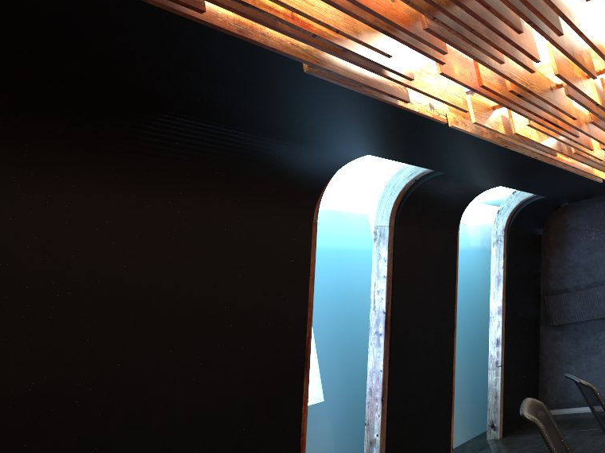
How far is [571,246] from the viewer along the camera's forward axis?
10776mm

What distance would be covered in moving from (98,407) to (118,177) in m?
1.35

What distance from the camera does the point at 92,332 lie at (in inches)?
164

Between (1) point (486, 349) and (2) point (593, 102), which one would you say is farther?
(1) point (486, 349)

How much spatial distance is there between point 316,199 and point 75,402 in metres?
2.56

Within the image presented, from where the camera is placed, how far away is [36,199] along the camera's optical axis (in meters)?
3.82

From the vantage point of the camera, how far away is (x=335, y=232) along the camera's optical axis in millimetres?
8436

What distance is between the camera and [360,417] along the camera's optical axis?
26.2 feet

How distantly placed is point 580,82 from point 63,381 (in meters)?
3.64

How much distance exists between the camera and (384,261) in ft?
23.2

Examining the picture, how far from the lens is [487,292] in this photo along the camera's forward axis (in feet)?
38.9

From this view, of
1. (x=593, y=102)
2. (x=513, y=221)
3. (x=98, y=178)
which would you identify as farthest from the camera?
(x=513, y=221)

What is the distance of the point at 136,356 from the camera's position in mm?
4452

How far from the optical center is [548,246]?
1098 cm

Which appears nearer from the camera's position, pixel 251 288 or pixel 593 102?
pixel 593 102

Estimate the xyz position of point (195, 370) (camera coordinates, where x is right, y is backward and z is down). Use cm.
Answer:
(-72, -488, 97)

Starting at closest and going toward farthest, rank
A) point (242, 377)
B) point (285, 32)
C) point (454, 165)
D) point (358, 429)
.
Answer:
1. point (285, 32)
2. point (242, 377)
3. point (454, 165)
4. point (358, 429)

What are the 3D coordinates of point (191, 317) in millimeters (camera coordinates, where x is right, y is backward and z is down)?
(-749, -4819, 606)

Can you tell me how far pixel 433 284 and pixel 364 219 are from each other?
5.15ft

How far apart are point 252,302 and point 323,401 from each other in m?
2.58

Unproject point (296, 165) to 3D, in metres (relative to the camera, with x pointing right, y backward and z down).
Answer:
(-0.05, -5.35, -0.47)

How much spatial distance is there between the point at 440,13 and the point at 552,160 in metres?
4.03

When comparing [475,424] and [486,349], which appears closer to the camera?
[475,424]
